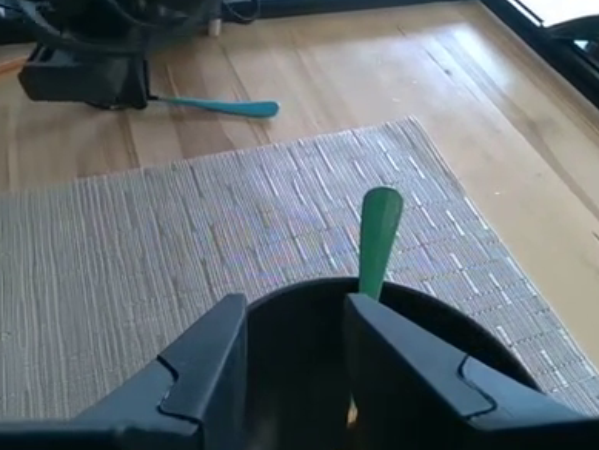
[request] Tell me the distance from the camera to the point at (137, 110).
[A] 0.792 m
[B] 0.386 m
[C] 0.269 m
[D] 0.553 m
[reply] B
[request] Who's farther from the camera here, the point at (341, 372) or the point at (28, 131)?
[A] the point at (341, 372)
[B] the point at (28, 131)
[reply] B
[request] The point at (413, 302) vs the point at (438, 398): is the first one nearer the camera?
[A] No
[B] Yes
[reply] A
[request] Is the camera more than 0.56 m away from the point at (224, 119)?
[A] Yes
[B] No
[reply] B
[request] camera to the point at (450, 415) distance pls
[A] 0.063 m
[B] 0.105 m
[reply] A
